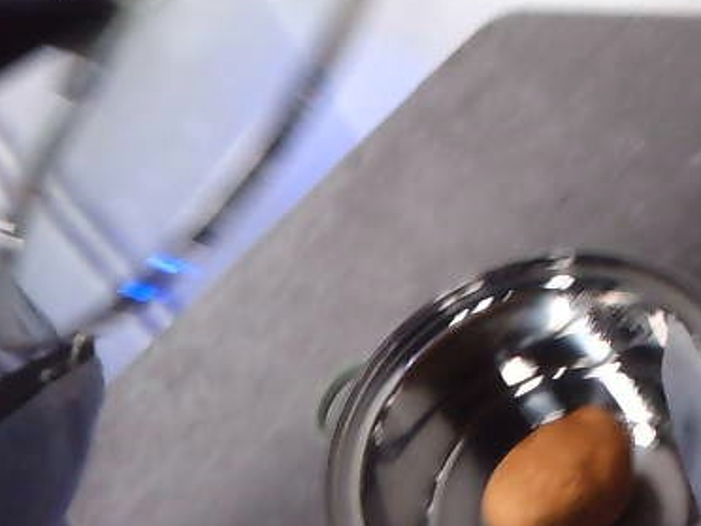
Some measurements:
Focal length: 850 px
Where does the open steamer at x=464, y=410 sit laterally compared with the fingertips?
=> Right by 5.1 centimeters
Operator question: how far should I jog the arm left/right and up/down to center on the potato at x=562, y=479?
=> Right by 9.2 centimeters, down by 22.8 centimeters
How deep is the open steamer at x=464, y=410 relative to the fingertips, in the gripper's pointing direction?
=> 35.1 centimeters
